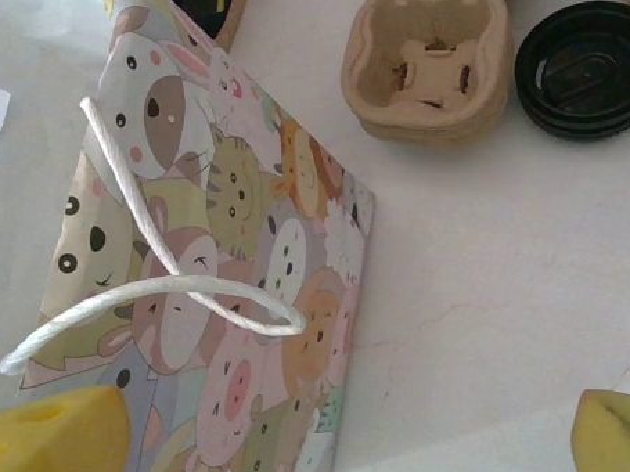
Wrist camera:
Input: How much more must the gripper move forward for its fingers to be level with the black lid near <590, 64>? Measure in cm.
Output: 30 centimeters.
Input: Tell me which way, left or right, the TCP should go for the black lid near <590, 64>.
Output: Right.
